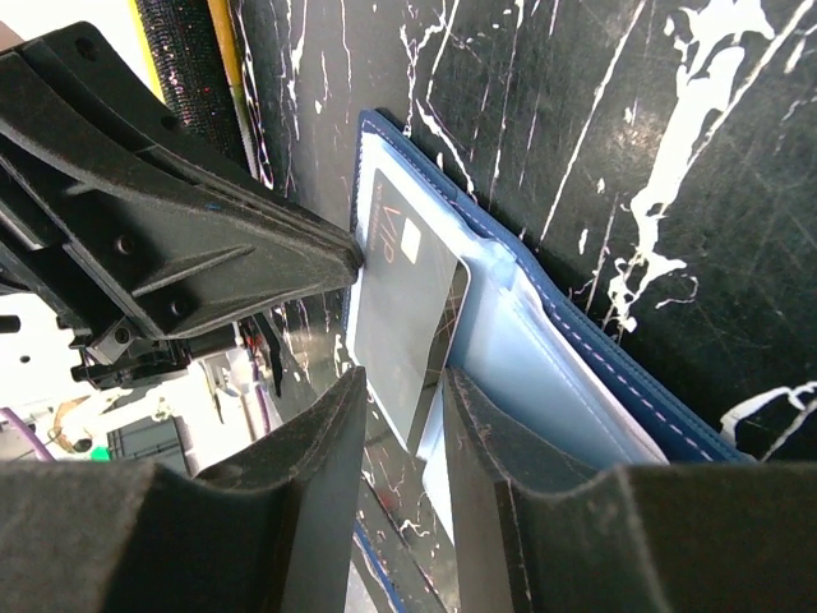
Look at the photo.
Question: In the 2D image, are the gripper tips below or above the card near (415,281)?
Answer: below

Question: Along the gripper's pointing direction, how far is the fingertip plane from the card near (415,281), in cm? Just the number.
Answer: 1.9

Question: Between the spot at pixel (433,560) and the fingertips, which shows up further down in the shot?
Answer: the spot at pixel (433,560)

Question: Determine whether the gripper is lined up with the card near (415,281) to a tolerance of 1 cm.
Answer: no

